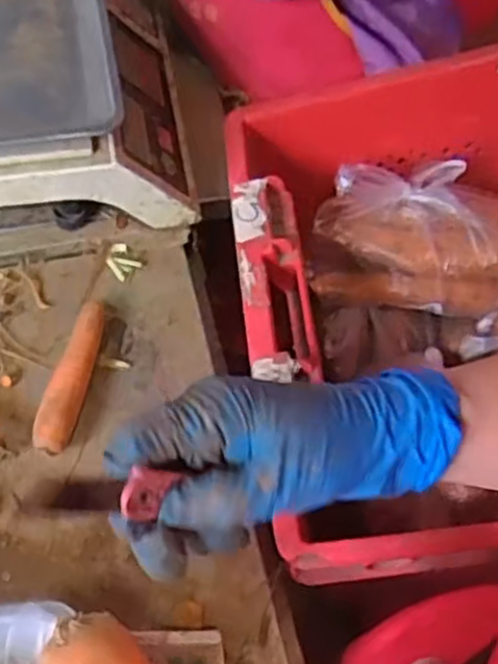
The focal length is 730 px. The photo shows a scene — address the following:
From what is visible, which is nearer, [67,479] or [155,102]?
[67,479]

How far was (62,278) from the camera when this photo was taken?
64.6 cm

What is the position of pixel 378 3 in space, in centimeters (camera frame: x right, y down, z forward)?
(10.5, -27.4, 68.2)

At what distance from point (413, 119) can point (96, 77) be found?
31.2 cm

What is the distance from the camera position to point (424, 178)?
741 mm

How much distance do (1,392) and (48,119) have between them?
0.212 meters

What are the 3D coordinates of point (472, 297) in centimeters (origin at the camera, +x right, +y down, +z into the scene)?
(21.3, -2.9, 75.4)

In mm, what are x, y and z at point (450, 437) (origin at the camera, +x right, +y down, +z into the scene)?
(85, 47, 325)

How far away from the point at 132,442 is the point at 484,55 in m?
0.553

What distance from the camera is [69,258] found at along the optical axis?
64.6cm

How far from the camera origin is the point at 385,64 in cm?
71.0

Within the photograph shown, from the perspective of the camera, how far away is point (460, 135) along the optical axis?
759 millimetres

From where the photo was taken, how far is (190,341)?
2.046ft

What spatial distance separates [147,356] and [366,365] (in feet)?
0.803

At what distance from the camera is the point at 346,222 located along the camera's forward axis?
2.392 feet

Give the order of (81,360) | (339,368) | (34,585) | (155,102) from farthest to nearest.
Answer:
(339,368), (155,102), (81,360), (34,585)

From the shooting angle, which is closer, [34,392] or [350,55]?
[34,392]

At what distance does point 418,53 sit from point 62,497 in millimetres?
506

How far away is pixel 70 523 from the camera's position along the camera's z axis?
51.4 centimetres

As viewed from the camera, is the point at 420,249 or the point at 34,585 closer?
the point at 34,585

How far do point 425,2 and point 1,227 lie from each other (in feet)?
1.390

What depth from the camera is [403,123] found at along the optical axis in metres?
0.737

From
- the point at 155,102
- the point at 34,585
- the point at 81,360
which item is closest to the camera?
the point at 34,585
